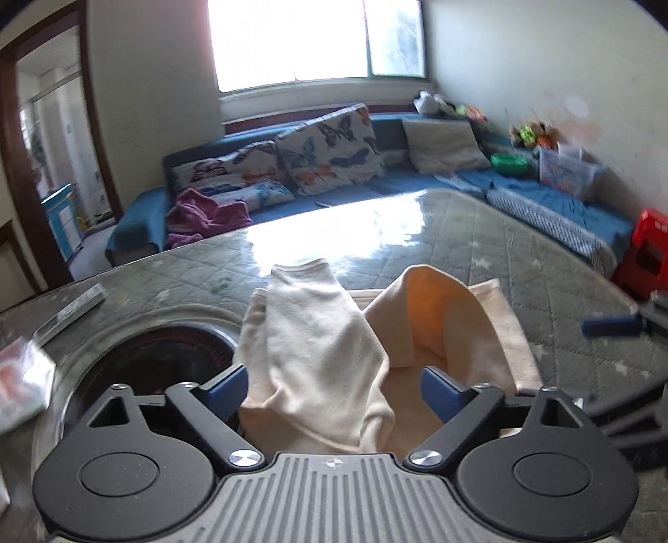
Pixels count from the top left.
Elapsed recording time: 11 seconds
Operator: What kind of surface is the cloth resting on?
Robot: It's on a rounded table with a shiny, quilted-looking grey cover.
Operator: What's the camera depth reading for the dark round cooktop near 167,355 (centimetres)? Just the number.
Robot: 29.8
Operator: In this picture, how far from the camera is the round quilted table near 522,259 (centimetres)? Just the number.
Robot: 38.4
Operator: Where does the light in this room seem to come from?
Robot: Bright daylight comes in through the window at the back and reflects off the shiny surface below.
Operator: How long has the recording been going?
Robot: It has been going for 11 seconds.
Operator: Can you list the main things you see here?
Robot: I can see a cream cloth, a table with a round dark inset, a blue sofa with cushions, a window, a doorway, some toys, a clear plastic bin, a red plastic item and a two-fingered gripper.
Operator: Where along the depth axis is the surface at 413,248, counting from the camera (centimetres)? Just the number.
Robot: 42.4
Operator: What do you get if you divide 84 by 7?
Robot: 84 divided by 7 is 12.
